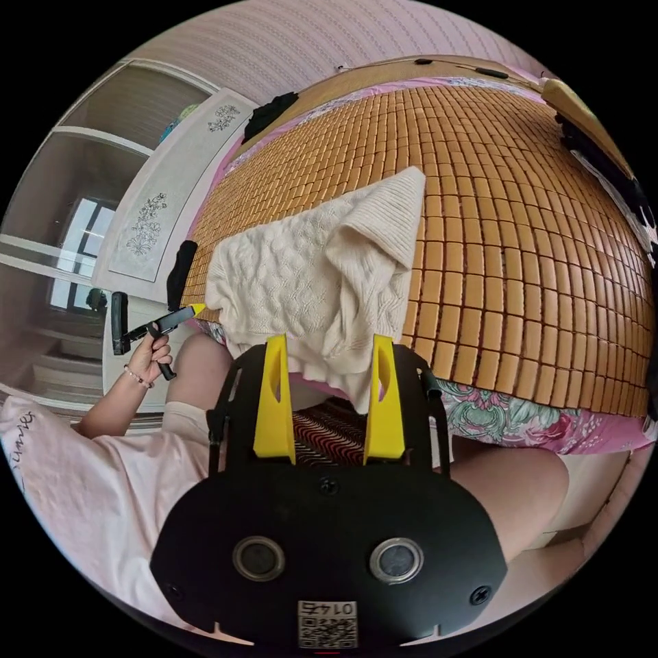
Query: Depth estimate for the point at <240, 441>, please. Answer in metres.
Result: About 0.060 metres.
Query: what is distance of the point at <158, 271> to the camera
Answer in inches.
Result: About 38.0 inches.
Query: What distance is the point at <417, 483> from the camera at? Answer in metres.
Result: About 0.043 metres.
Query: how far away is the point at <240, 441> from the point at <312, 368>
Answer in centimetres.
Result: About 24.1 centimetres.
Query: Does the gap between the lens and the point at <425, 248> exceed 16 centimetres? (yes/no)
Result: Yes.
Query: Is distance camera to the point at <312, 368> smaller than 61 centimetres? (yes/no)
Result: Yes.
